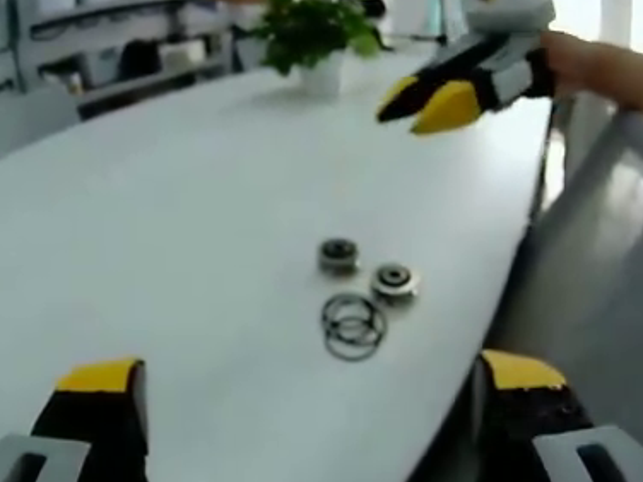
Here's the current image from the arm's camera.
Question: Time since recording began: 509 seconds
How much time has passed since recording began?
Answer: 509 seconds

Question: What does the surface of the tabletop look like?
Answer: It is plain, smooth and white, with no obvious pattern.

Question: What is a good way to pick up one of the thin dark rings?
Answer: Pinch one ring gently by its edge.

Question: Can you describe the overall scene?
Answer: A white table holds two small round metallic parts and a few thin dark rings, with a green potted plant farther back. Yellow-tipped gripper fingers show at the lower edges, and another yellow-tipped gripper reaches in from the upper right near a hand. The background is a blurry room with shelves.

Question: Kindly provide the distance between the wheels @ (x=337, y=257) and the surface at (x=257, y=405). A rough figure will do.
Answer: 0.16 m.

